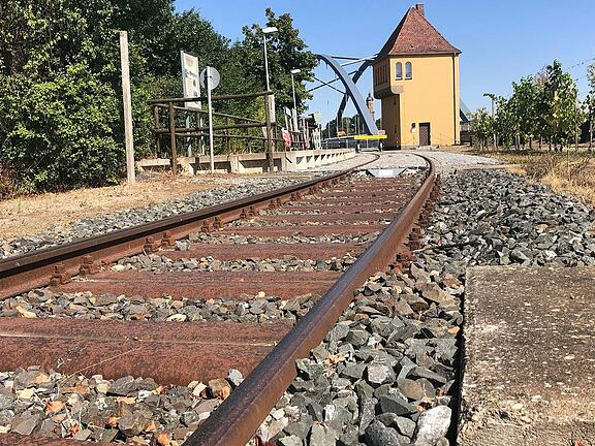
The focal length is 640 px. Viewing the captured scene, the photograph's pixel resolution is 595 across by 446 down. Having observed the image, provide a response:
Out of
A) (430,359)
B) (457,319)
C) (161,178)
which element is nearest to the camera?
(430,359)

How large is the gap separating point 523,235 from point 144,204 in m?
6.32

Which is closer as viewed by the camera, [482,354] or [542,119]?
[482,354]

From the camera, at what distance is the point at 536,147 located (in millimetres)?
52205

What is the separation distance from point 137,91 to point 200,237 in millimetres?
10838

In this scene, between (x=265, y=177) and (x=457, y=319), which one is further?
(x=265, y=177)

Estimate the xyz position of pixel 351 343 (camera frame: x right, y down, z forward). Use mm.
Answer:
(228, 507, 2708)

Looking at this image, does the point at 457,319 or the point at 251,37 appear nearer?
the point at 457,319

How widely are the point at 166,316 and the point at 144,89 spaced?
15.9 meters

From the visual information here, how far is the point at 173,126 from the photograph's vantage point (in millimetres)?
16811

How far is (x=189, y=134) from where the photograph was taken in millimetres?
18067

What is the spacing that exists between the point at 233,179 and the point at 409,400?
1335cm

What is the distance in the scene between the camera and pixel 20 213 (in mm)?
9026

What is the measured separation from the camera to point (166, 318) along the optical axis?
326 centimetres

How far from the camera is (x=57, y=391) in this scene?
91.8 inches

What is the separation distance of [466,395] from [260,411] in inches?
24.7

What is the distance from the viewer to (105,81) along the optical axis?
1428 centimetres

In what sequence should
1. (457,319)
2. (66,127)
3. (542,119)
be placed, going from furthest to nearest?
(542,119)
(66,127)
(457,319)

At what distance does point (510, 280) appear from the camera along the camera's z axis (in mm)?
3482

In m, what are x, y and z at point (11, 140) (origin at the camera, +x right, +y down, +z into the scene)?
(-5.50, -1.58, 12.21)

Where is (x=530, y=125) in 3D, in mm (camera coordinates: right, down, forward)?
(12864, -5396, 35783)

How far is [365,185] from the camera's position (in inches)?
471

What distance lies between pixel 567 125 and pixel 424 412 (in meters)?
30.7
